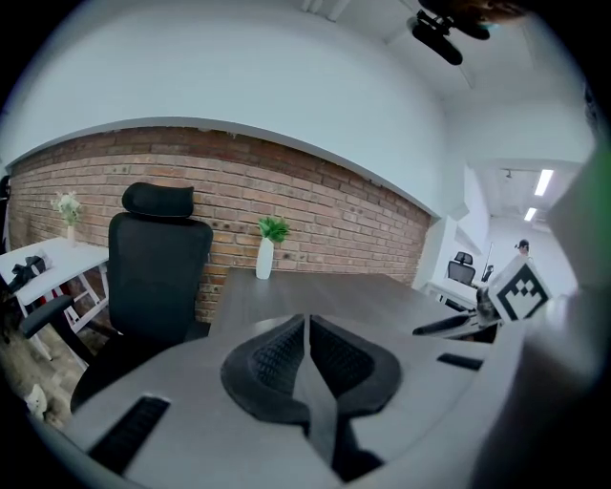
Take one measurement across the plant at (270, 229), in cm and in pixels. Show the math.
Real size ~ 12.3 cm
Endpoints: (261, 229), (288, 229)
Apparent size = 288 - 261 = 27 px
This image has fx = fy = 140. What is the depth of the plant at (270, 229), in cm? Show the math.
Depth = focal length * real size / apparent size = 140 * 12.3 / 27 = 63.8 cm
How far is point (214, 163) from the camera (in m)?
0.594
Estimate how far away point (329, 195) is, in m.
0.840
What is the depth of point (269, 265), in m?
0.675
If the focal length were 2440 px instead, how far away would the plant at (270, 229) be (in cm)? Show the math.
Depth = focal length * real size / apparent size = 2440 * 12.3 / 27 = 1111.6 cm
